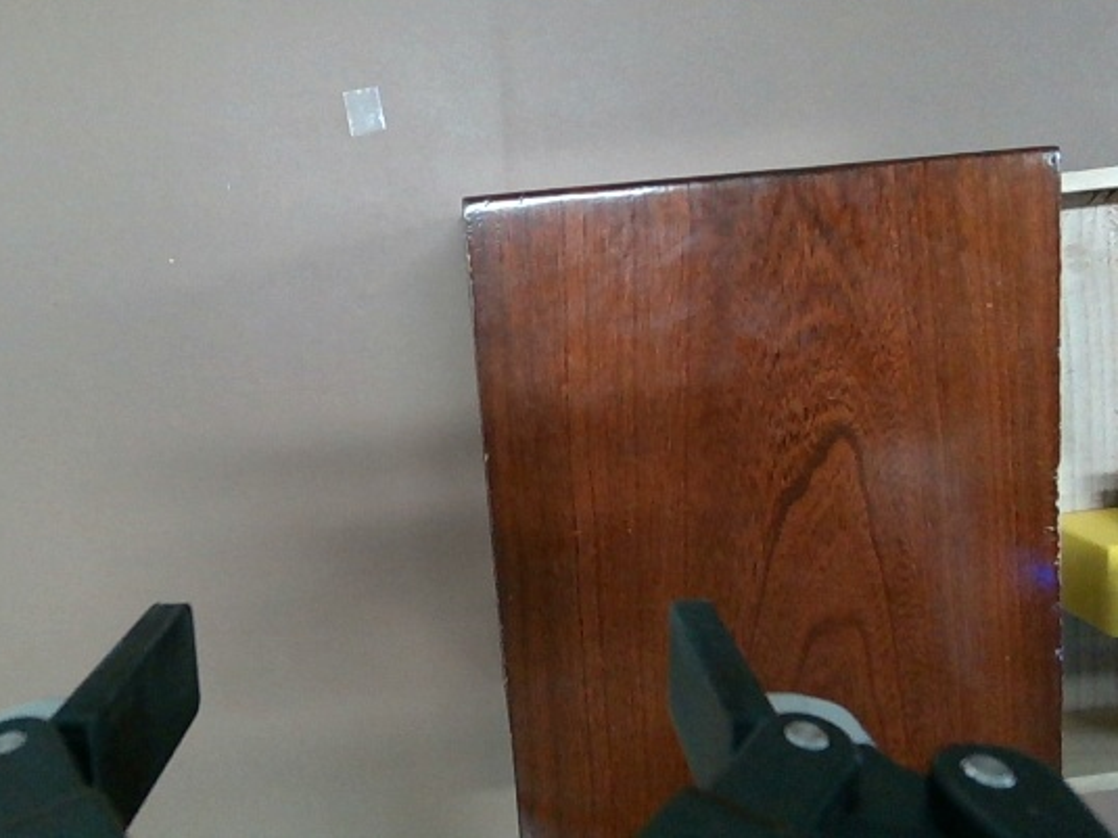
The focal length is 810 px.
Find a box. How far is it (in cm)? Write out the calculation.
Location: (774, 504)
Edges: (491, 522), (1053, 473)
Size in the image = √((1053 − 491)² + (522 − 473)²) = 564 px
Real size ≈ 25.2 cm
Depth = focal length × real size ÷ size in the image = 810 × 25.2 ÷ 564 = 36.2 cm
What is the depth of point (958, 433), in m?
0.356
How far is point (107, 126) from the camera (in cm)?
54.3
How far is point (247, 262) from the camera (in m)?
0.554
